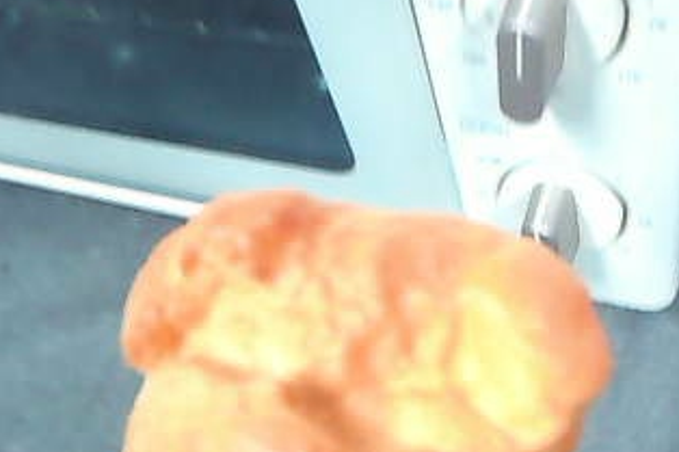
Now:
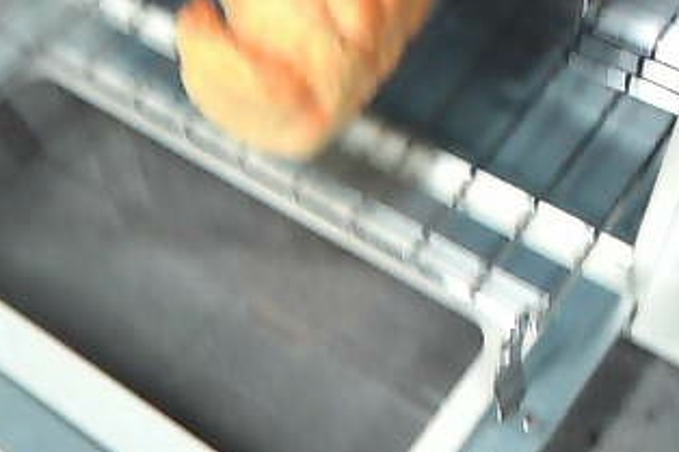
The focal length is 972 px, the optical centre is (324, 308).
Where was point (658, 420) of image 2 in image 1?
hidden
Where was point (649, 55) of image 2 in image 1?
hidden
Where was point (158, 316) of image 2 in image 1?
[53, 394]
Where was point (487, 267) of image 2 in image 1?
hidden
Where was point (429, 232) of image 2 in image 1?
hidden
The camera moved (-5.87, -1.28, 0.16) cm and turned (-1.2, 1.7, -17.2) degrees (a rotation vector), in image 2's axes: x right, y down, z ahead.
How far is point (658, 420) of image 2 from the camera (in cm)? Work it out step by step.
In image 1: hidden, so can't triangulate
Depth by eye ≈ 34.9 cm
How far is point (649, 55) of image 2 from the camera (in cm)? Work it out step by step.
In image 1: hidden, so can't triangulate
Depth by eye ≈ 38.8 cm
